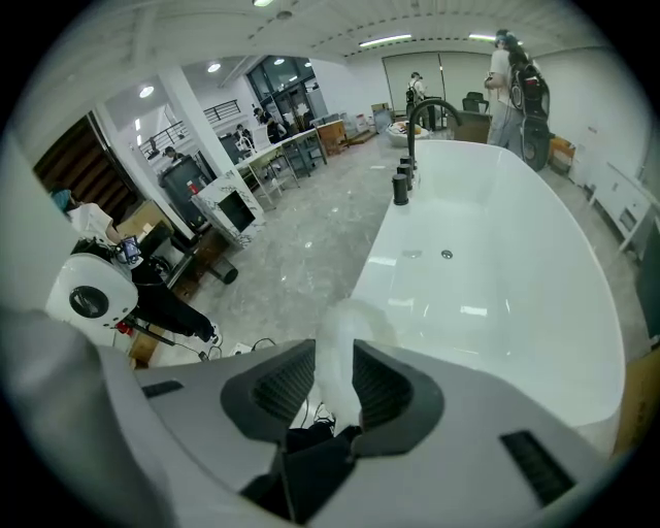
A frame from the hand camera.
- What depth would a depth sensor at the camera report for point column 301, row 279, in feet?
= 3.8
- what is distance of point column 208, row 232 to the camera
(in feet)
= 5.9
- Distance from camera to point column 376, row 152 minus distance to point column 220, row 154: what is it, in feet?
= 3.9
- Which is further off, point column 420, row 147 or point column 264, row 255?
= point column 264, row 255
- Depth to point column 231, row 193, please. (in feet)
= 4.8
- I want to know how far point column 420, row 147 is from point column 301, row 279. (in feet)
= 4.4
